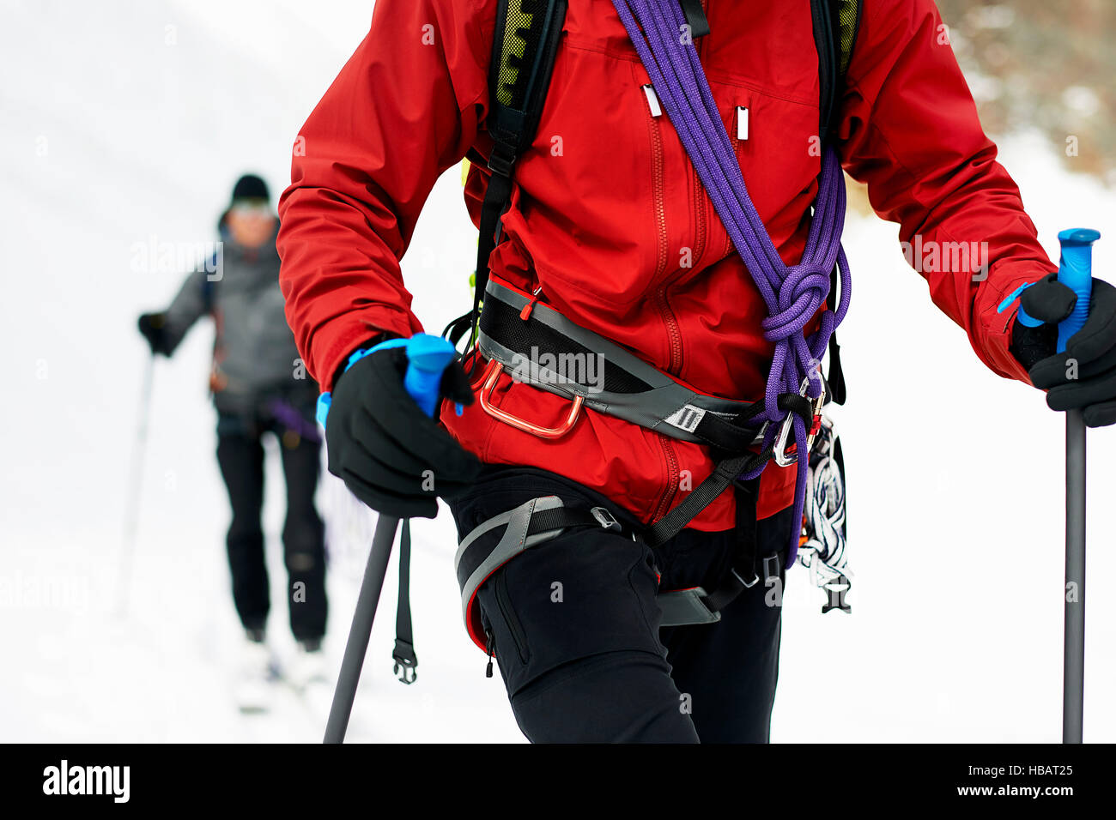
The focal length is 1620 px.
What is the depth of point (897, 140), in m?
1.944
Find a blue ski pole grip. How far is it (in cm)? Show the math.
Position in the image: (1076, 278)
Endpoints: (1063, 352), (1081, 227)
Size in the image = sqrt((1081 - 1063)^2 + (352 - 227)^2) = 126 px
Physical size ≈ 13.4 cm
Distance from the camera = focal length * physical size / size in the image = 1620 * 13.4 / 126 = 172.3 cm
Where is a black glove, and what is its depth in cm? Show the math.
Position in the image: (395, 437)
Endpoints: (355, 364), (435, 513)
Size in the image = sqrt((435 - 355)^2 + (513 - 364)^2) = 169 px
Physical size ≈ 16.3 cm
Distance from the camera = focal length * physical size / size in the image = 1620 * 16.3 / 169 = 156.2 cm
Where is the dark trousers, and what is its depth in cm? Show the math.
Position in the image: (615, 626)
Endpoints: (457, 526), (773, 686)
Size in the image = sqrt((773 - 457)^2 + (686 - 526)^2) = 354 px
Physical size ≈ 37.3 cm
Distance from the camera = focal length * physical size / size in the image = 1620 * 37.3 / 354 = 170.7 cm
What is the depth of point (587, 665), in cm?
164.1
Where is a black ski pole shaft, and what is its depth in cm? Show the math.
Position in the image: (1075, 581)
Endpoints: (1072, 742), (1075, 410)
Size in the image = sqrt((1075 - 1072)^2 + (742 - 410)^2) = 332 px
Physical size ≈ 37.0 cm
Distance from the camera = focal length * physical size / size in the image = 1620 * 37.0 / 332 = 180.5 cm
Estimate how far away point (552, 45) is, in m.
1.762
